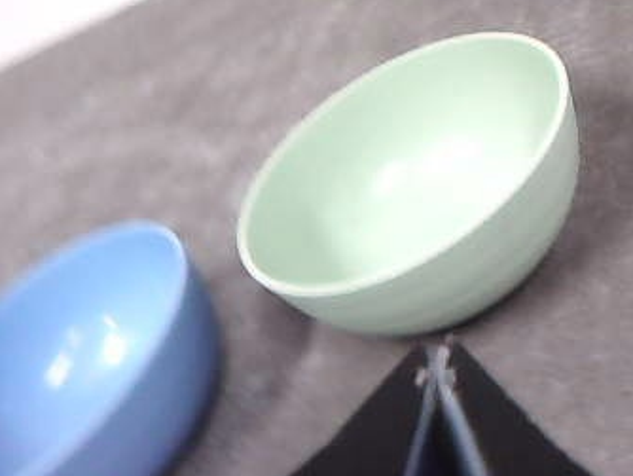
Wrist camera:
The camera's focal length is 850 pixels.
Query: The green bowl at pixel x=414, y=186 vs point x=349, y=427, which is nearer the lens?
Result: point x=349, y=427
